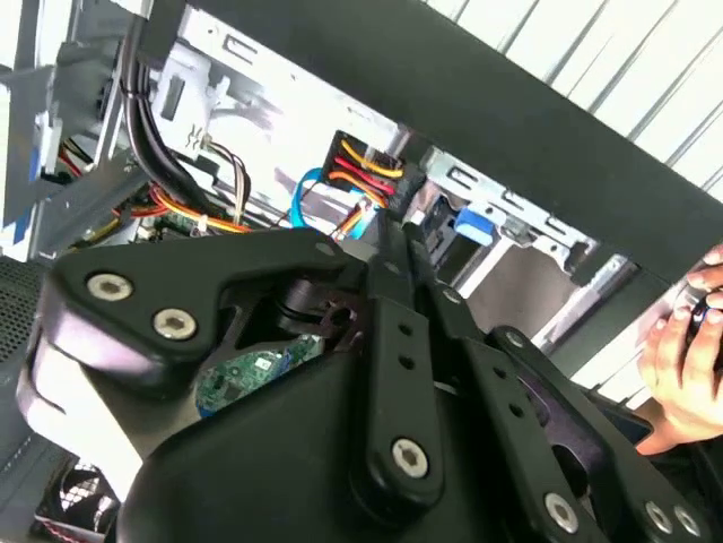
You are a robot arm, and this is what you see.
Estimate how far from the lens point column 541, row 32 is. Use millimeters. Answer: Maybe 296 mm.
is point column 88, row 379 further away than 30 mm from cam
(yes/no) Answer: yes
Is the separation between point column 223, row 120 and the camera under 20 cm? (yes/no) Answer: no
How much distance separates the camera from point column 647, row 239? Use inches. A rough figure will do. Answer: Its depth is about 7 in.
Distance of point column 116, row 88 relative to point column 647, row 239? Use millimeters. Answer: approx 241 mm
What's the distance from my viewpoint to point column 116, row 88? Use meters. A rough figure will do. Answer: 0.21 m, roughly.
